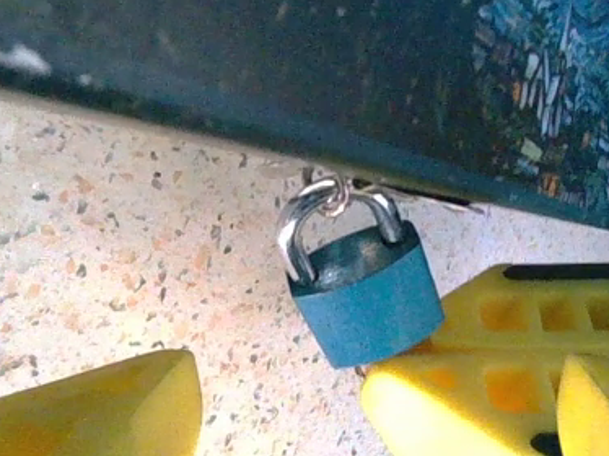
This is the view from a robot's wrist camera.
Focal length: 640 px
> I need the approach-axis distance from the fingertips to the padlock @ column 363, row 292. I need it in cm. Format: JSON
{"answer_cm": 2.2}
